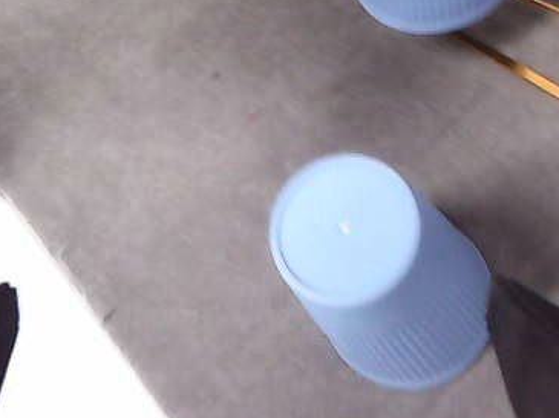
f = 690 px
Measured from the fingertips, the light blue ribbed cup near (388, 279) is 0.125 m away.
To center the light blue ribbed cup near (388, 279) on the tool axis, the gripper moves 0.046 m to the right and 0.060 m down.
